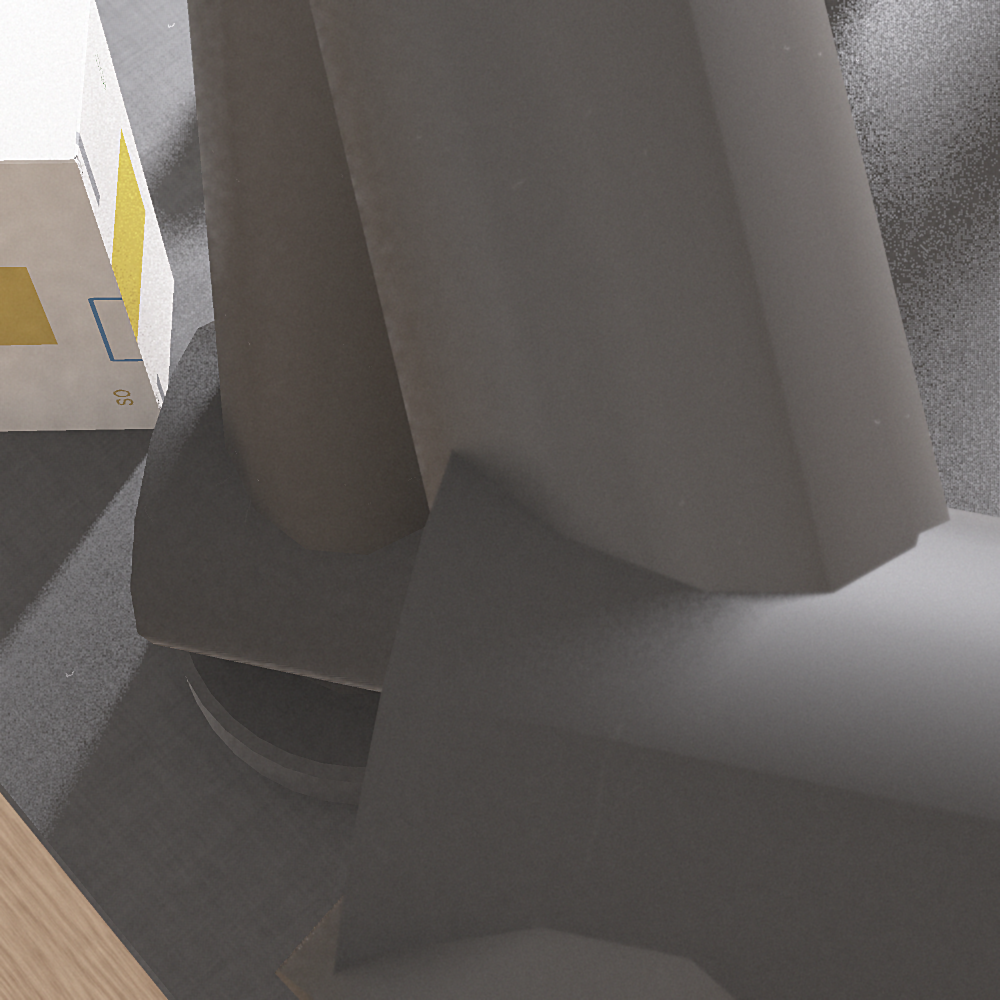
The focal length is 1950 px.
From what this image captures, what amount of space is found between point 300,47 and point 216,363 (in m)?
0.176

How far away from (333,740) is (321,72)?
27.6 centimetres

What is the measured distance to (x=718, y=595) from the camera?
10.78 inches

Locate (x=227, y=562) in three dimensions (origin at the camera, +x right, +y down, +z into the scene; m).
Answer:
(-0.079, 0.018, 0.566)

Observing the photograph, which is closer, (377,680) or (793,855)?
(793,855)

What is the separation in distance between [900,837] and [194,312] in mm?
526

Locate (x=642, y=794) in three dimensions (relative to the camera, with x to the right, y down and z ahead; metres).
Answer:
(0.019, 0.040, 0.264)

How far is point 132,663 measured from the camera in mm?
686

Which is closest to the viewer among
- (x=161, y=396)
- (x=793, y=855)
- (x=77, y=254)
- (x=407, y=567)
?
(x=793, y=855)

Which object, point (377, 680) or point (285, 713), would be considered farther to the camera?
point (285, 713)

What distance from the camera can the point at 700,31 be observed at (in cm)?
27.9

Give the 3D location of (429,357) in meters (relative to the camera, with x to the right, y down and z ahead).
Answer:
(-0.011, -0.022, 0.295)

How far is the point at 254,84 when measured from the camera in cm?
43.3

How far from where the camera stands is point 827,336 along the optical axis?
11.15 inches

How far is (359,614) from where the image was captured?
1.859 ft

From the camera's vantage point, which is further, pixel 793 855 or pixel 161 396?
pixel 161 396

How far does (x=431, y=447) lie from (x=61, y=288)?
359 millimetres

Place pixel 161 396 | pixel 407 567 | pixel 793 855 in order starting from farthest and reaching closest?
pixel 161 396
pixel 407 567
pixel 793 855

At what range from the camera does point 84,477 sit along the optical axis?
0.716 metres

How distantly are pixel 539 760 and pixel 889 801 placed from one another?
47 mm

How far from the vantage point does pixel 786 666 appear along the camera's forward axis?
0.883 ft

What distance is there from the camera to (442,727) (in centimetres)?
26.6

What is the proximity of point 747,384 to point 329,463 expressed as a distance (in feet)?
0.869
